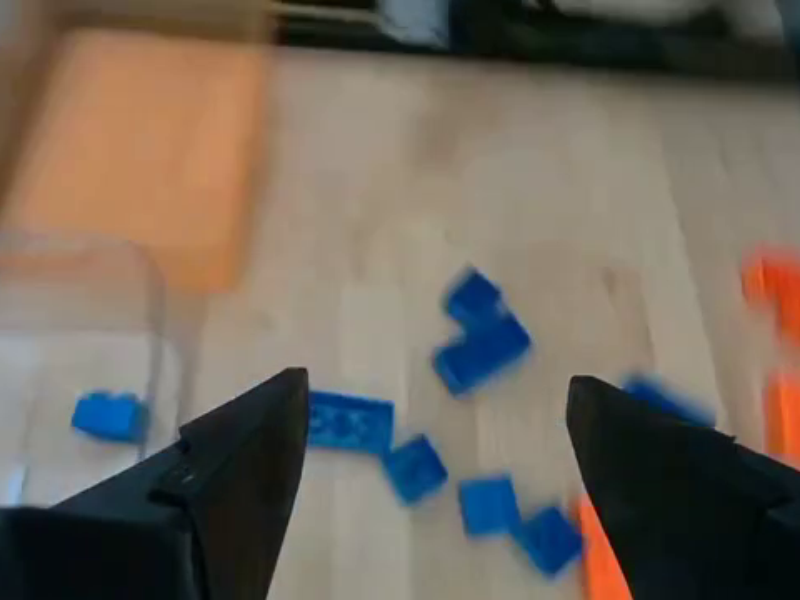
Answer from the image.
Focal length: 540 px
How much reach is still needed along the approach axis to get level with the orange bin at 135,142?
~33.7 centimetres

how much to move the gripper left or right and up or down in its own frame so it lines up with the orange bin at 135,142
left: 21.6 centimetres, up: 3.2 centimetres

